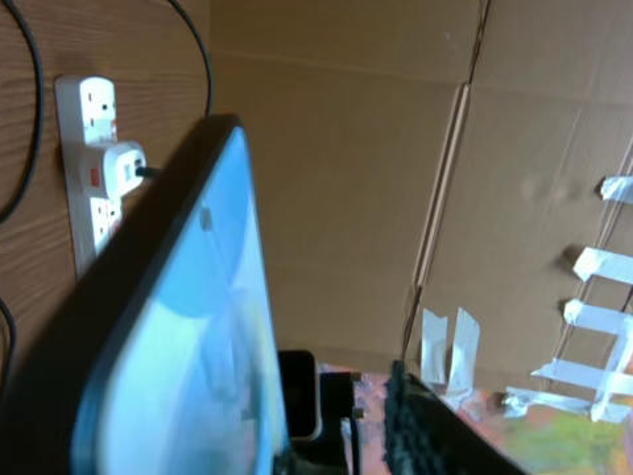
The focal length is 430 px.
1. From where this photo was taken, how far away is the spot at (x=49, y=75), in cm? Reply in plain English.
From the lens, the spot at (x=49, y=75) is about 35.8 cm away.
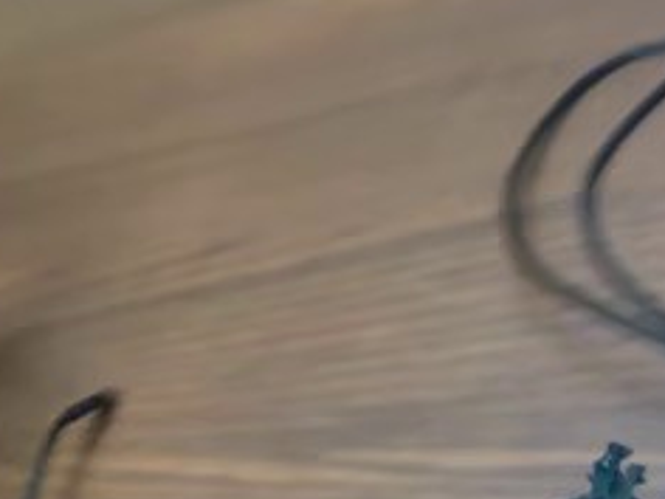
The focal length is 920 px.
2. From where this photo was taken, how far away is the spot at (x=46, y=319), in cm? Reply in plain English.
From the lens, the spot at (x=46, y=319) is about 46.4 cm away.
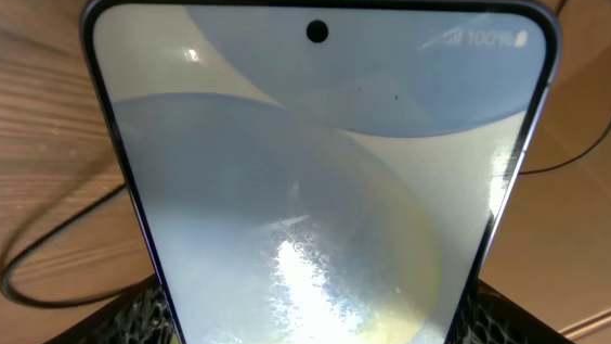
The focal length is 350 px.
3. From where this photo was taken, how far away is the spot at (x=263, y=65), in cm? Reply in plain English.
From the lens, the spot at (x=263, y=65) is about 5.8 cm away.
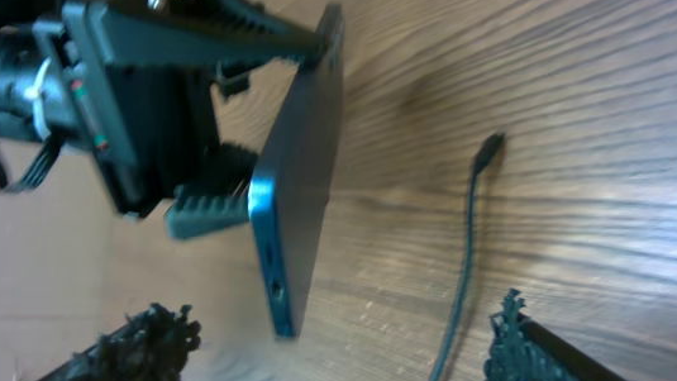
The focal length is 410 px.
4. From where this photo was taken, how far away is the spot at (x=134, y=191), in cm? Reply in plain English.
From the lens, the spot at (x=134, y=191) is about 19.9 cm away.
